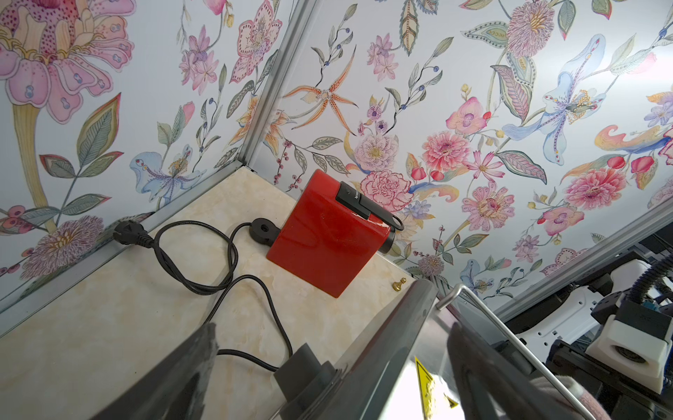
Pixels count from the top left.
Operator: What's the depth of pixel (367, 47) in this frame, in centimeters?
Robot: 58
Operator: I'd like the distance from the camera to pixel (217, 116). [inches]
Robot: 19
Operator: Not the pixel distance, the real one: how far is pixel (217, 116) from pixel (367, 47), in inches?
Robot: 15
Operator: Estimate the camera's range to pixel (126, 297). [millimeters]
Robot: 319
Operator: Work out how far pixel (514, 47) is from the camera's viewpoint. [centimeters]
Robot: 53
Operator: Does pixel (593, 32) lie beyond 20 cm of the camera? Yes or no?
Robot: yes
